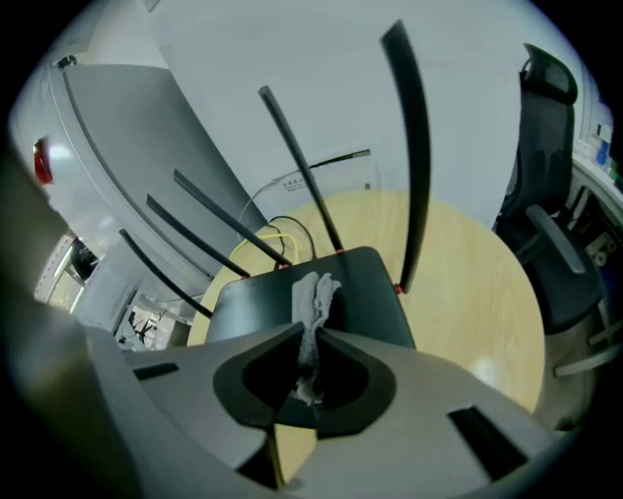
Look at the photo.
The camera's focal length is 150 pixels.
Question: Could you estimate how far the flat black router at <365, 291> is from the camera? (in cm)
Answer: 13.7cm.

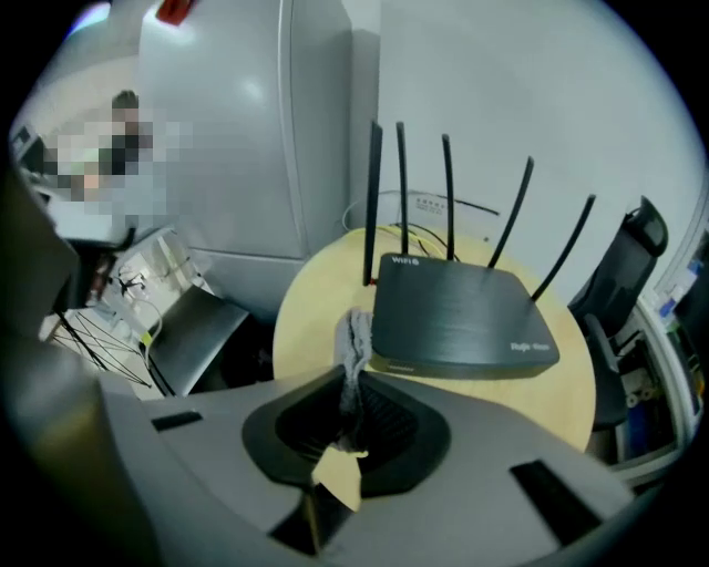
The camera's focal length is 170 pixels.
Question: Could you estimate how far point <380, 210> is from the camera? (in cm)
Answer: 56.0cm.

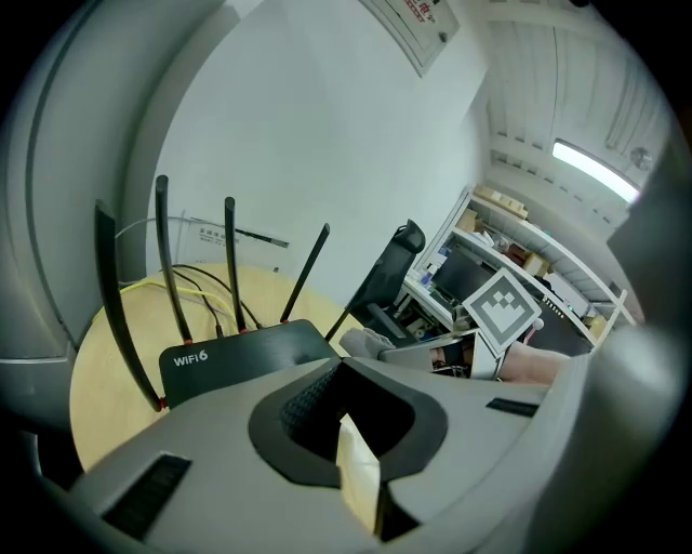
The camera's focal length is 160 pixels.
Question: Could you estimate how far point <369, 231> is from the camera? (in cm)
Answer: 70.8cm.

